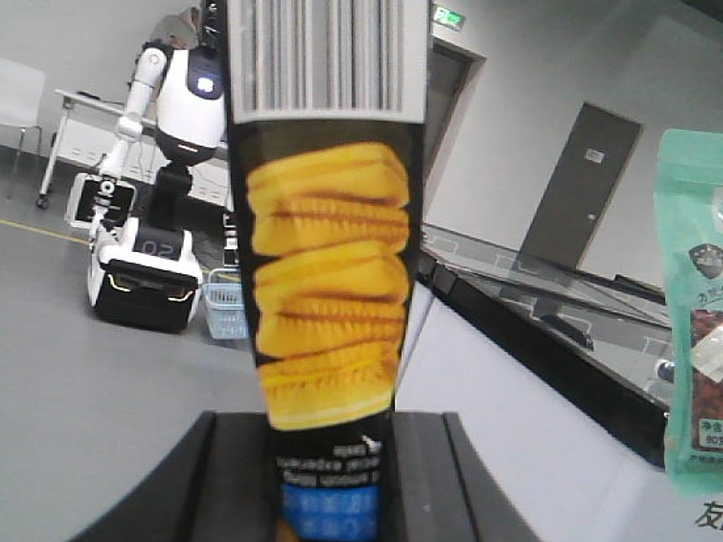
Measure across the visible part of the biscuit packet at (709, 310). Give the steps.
Physical size ≈ 17.5 cm
Edge pixels: (709, 133), (709, 492)
Size in the image = 492 - 133 = 359 px
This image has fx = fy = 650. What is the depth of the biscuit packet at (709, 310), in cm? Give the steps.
Distance from the camera = focal length · physical size / size in the image = 650 · 17.5 / 359 = 31.7 cm
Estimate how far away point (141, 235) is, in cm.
274.7
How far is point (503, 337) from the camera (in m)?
1.428
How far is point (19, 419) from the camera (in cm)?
186.9
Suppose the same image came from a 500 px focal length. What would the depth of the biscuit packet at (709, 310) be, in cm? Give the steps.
Distance from the camera = focal length · physical size / size in the image = 500 · 17.5 / 359 = 24.4 cm
